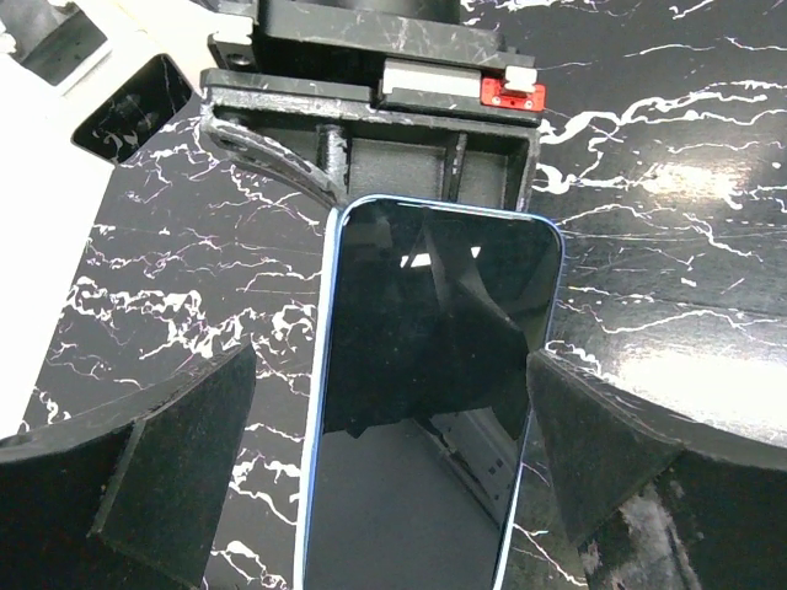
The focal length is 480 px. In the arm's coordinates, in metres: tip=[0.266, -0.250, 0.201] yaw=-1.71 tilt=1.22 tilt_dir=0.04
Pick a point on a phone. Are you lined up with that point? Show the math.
Phone: pixel (438, 289)
Spot straight below the gripper: (389, 361)
Offset right in the picture ≈ 0.017 m
Offset up in the picture ≈ 0.021 m
Picture right, in the arm's axes = (cos(yaw), sin(yaw)) = (cos(-1.71), sin(-1.71)) = (-0.139, -0.990)
Picture up, in the arm's axes = (-sin(yaw), cos(yaw)) = (0.990, -0.139)
Move = offset right · picture right + offset up · picture up = 0.017 · (-0.139, -0.990) + 0.021 · (0.990, -0.139) = (0.018, -0.020) m
Goal = tip + move = (0.266, -0.250) + (0.018, -0.020) = (0.284, -0.270) m
Length of the move = √(0.018² + (-0.020)²) = 0.027 m
Lined up (within 0.02 m)? 0.027 ≥ 0.02, so no
